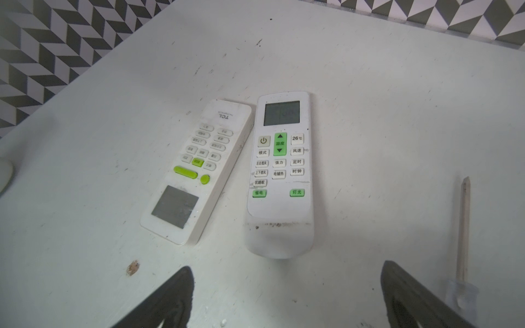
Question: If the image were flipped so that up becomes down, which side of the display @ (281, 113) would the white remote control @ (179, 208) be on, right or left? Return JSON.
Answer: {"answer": "left"}

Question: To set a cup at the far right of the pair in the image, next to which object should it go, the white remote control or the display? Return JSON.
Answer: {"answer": "the display"}

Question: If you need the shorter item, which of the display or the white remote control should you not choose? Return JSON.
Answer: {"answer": "the white remote control"}

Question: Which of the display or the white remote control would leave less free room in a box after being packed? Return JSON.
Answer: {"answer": "the white remote control"}

